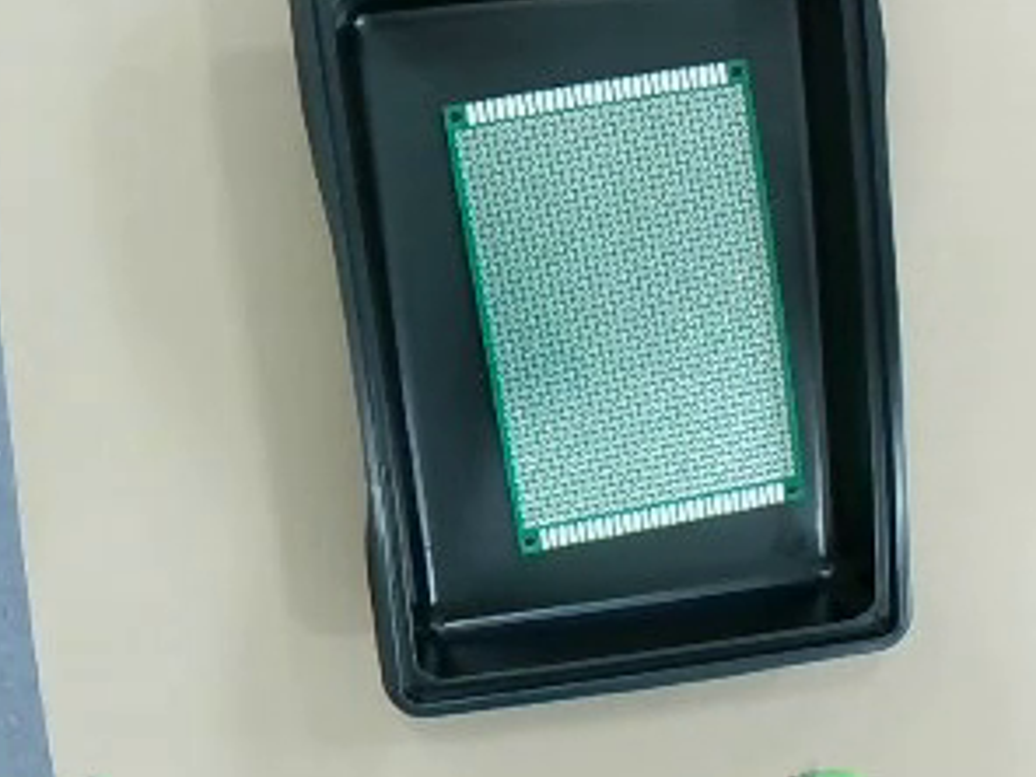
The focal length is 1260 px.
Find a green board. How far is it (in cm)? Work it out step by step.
Position in the image: (607, 194)
Edges: (594, 83), (669, 522)
Size in pixels = sqrt((669 - 594)**2 + (522 - 83)**2) = 445 px
Real size ~ 11.8 cm
Depth = focal length * real size / size in pixels = 1260 * 11.8 / 445 = 33.4 cm
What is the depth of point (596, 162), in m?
0.317
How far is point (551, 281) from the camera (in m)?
0.323
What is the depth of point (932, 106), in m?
0.320
